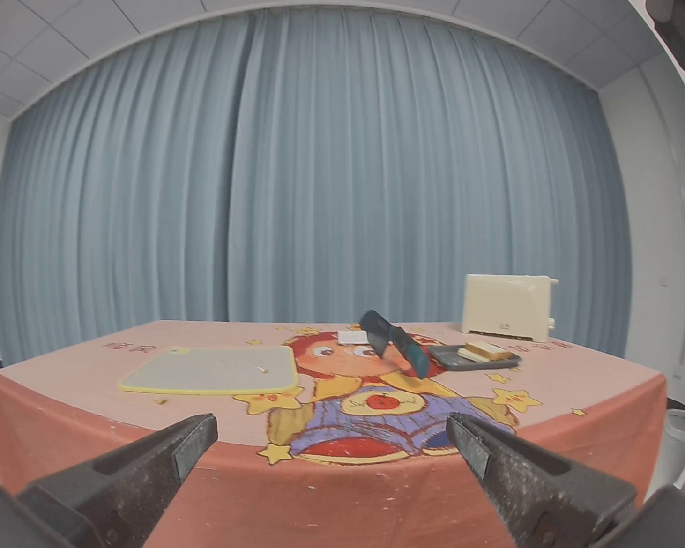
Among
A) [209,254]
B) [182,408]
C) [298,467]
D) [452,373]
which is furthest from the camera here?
[209,254]

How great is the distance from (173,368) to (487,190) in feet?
5.437

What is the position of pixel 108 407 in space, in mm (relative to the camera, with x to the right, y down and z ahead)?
(-269, 147, 181)

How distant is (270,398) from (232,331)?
0.400 m

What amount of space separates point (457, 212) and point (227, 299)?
1.351 metres

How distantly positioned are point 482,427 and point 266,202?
1303 millimetres

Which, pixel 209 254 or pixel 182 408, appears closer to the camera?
pixel 182 408

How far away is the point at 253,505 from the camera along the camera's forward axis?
0.141 meters

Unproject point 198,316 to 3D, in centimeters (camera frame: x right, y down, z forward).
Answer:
(-78.5, 22.2, 119.0)

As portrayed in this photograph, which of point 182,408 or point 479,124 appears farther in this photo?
point 479,124

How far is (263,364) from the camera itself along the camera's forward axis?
0.371 metres

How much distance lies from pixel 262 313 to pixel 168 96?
1553 millimetres

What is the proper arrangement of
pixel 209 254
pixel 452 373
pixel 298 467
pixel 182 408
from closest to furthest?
pixel 298 467 < pixel 182 408 < pixel 452 373 < pixel 209 254

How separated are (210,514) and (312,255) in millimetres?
1144

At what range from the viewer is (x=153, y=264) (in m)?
1.177

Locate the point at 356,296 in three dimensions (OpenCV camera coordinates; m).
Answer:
(0.071, 0.114, 1.256)

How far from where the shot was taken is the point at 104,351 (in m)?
0.355

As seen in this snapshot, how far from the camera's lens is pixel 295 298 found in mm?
1269

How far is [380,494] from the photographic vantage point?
0.151 m

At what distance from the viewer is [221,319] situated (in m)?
1.189

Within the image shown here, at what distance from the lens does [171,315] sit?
1189mm

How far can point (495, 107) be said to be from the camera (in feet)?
4.424
